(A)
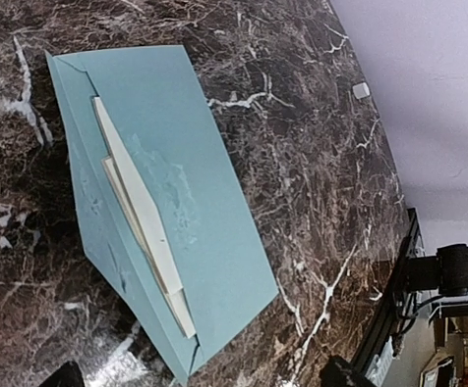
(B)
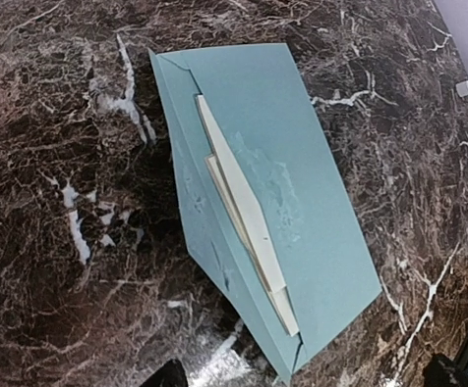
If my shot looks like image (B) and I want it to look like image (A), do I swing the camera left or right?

Right.

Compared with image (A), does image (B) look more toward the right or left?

Left.

